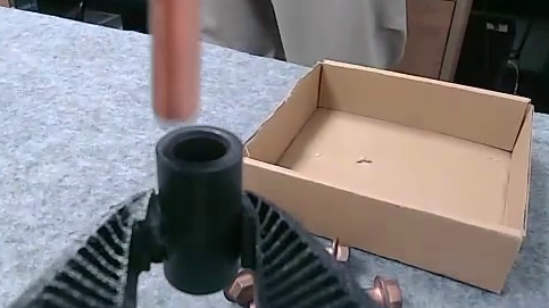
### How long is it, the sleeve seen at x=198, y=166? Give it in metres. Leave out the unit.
0.042

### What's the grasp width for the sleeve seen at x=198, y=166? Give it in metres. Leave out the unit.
0.019

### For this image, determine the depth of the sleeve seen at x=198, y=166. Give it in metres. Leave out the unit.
0.111

